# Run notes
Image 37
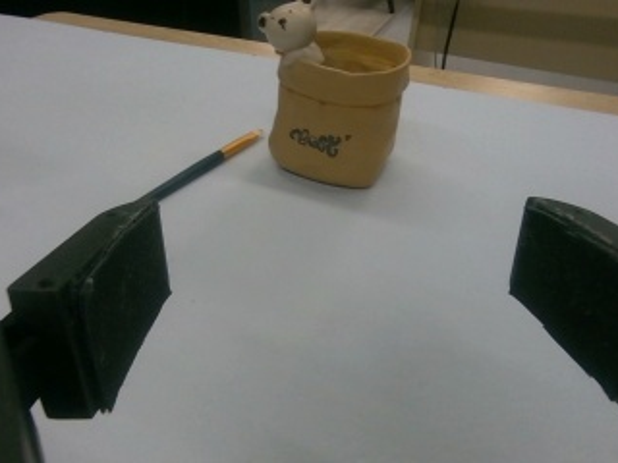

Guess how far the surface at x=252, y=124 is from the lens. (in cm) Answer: approximately 34.0 centimetres
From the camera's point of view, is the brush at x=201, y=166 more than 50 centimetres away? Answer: no
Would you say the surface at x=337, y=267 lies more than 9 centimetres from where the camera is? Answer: yes
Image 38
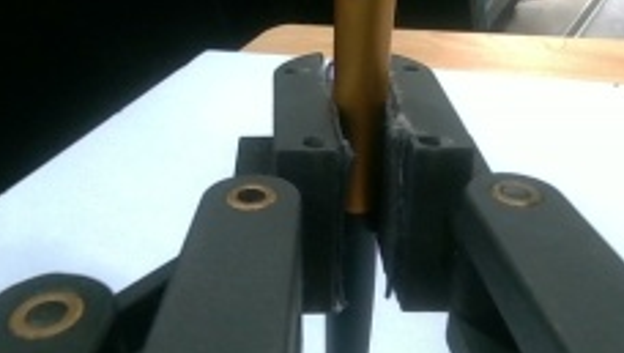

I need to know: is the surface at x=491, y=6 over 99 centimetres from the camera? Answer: yes
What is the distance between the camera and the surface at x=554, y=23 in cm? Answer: approximately 187.0 centimetres
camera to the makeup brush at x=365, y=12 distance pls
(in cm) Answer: approximately 9.4 centimetres
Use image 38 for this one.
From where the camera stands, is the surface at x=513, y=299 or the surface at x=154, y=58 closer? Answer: the surface at x=513, y=299
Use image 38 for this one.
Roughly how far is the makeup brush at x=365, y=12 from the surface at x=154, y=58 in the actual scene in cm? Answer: approximately 133.3 centimetres
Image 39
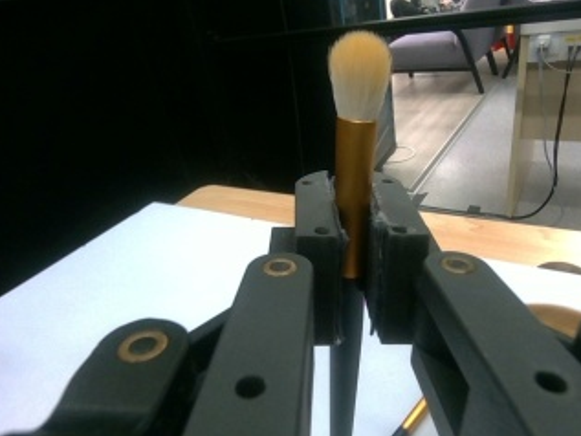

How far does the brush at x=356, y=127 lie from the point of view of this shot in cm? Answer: approximately 9.3 centimetres
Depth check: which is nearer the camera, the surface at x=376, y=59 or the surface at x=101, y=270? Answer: the surface at x=376, y=59
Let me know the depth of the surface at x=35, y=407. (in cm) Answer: approximately 33.7 centimetres
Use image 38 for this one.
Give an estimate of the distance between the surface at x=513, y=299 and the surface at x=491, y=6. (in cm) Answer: approximately 179.2 centimetres
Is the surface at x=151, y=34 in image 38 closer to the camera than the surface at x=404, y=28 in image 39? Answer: no
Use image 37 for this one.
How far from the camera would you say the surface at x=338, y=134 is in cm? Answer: approximately 24.7 centimetres
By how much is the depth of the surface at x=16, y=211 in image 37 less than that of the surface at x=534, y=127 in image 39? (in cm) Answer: 106.0 centimetres
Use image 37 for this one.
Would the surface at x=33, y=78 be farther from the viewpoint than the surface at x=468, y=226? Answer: yes
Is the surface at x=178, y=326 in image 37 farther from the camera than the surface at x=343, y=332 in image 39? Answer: yes
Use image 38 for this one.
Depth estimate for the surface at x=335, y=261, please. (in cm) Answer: approximately 9.2 centimetres
